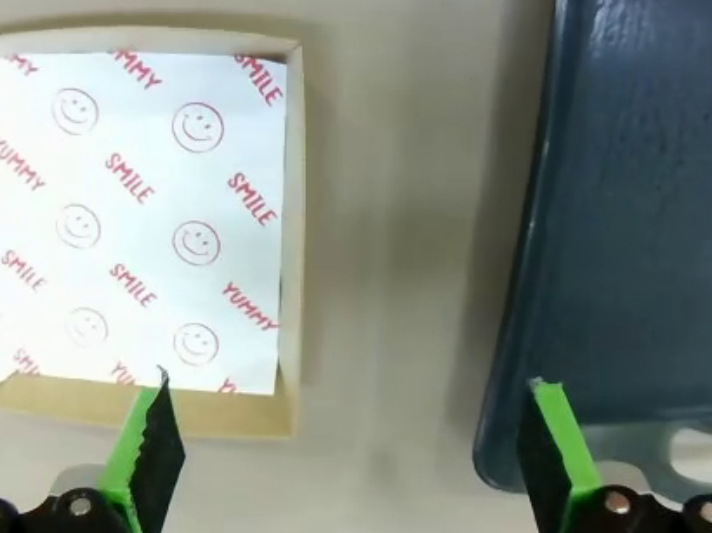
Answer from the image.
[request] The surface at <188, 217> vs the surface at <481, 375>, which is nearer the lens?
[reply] the surface at <188, 217>
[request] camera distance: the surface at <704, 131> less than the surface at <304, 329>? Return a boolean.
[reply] true
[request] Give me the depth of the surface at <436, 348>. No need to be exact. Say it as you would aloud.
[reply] ten inches
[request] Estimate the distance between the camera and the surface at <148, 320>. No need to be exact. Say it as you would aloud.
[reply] nine inches
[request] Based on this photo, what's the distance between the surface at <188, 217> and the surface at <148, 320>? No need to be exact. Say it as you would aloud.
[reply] two inches
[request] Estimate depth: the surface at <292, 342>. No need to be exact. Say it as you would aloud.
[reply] nine inches
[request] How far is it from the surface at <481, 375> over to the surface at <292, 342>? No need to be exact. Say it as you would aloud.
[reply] three inches
